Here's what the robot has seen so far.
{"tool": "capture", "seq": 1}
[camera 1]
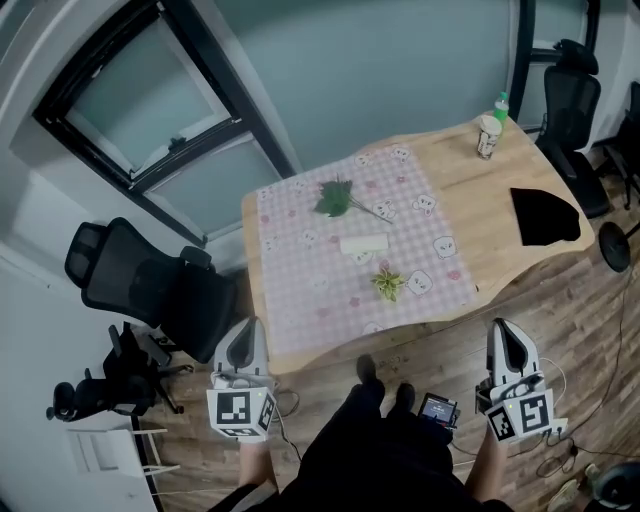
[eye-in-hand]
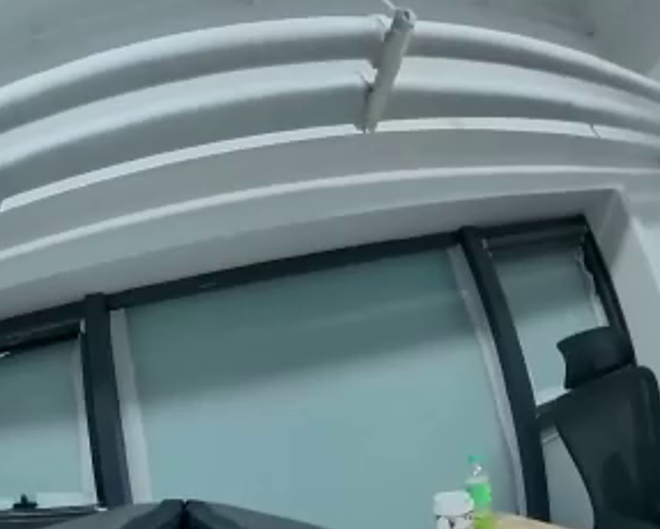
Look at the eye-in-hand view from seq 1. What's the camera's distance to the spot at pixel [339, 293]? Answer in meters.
Approximately 1.49 meters
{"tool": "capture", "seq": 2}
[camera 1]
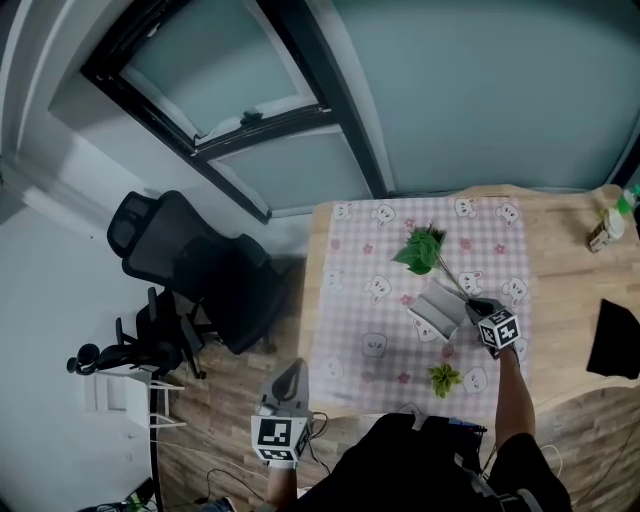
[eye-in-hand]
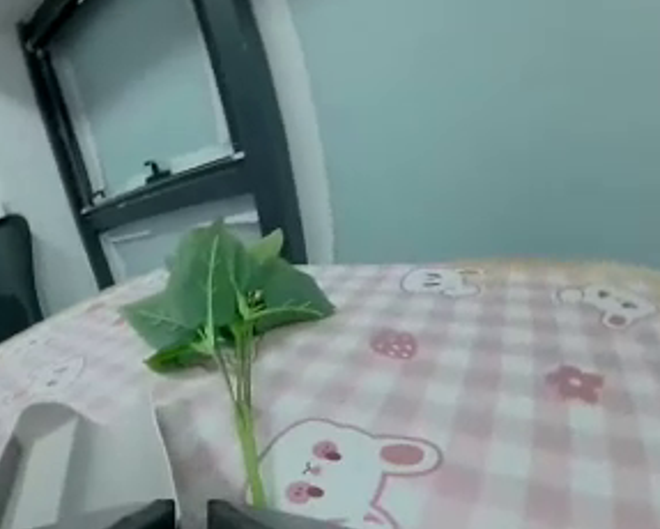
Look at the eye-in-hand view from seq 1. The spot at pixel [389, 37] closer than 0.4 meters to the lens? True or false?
False
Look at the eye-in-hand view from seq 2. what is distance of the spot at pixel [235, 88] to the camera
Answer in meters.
Approximately 0.76 meters
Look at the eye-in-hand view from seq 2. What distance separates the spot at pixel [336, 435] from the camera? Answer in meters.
Approximately 0.18 meters
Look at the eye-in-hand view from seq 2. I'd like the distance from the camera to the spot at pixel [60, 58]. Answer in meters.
Approximately 1.01 meters
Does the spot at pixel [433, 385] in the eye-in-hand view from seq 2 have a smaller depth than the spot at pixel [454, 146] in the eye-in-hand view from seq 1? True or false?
True
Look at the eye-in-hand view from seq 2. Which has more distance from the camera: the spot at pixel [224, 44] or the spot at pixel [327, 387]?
The spot at pixel [224, 44]
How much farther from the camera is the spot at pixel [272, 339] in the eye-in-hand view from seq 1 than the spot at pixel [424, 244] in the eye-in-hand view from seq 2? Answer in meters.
0.50 meters
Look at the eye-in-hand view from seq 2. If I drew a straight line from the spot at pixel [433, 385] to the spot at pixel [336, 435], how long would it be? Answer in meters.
Approximately 0.07 meters
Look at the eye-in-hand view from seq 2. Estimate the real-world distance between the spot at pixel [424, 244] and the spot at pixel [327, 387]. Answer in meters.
Approximately 0.66 meters
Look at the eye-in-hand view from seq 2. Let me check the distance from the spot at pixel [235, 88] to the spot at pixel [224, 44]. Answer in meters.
Approximately 0.11 meters
